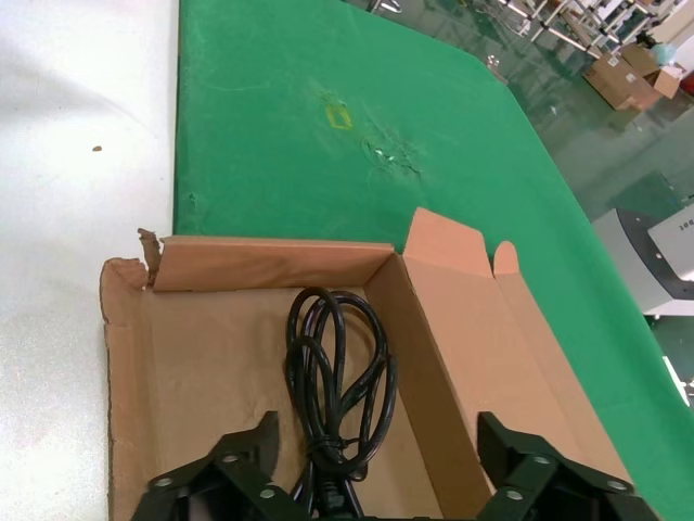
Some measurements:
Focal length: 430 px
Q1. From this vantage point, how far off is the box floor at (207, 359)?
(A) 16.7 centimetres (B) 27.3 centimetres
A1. B

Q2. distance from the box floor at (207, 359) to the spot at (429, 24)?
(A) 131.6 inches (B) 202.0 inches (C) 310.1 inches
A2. A

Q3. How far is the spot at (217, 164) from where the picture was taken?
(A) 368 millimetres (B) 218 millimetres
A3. A

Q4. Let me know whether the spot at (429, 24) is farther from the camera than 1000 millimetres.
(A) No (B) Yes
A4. B

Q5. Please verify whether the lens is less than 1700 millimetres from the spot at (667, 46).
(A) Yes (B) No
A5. B

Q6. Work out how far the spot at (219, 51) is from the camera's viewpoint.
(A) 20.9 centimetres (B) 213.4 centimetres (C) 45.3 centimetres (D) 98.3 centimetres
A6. C

